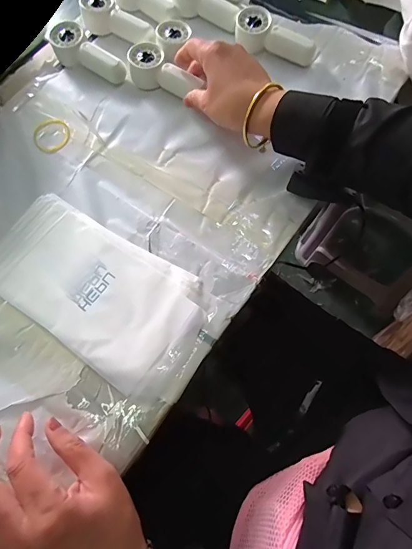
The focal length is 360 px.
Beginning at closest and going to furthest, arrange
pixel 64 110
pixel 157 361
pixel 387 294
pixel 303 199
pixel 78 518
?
pixel 78 518
pixel 157 361
pixel 303 199
pixel 64 110
pixel 387 294

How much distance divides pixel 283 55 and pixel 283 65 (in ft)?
0.04

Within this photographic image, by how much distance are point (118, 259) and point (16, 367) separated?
0.477ft

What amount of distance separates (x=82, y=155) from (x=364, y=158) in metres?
0.32

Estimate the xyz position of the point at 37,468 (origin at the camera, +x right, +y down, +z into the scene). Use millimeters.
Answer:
(-125, 145, 271)

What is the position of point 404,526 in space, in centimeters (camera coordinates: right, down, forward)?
(11.2, 14.2, 20.6)

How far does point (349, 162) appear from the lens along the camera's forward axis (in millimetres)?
322

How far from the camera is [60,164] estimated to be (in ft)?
1.46

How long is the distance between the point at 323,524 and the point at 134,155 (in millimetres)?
419

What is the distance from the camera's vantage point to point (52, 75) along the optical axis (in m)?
0.50

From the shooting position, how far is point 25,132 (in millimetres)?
468

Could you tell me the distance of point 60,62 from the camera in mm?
497

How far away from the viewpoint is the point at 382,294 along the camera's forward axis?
0.99m

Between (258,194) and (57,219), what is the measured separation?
0.760 feet

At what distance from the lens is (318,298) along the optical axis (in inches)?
44.84

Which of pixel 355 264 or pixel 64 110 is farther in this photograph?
pixel 355 264

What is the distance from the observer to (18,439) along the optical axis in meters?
0.29

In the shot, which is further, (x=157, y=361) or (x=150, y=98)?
(x=150, y=98)

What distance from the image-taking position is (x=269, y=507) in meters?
0.35

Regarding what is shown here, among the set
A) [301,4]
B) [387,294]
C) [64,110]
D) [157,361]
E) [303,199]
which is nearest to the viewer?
[157,361]

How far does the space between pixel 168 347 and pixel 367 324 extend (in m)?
0.91

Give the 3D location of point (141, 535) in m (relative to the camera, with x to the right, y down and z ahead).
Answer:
(-0.053, 0.215, 0.299)

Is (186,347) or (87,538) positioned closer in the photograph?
(87,538)
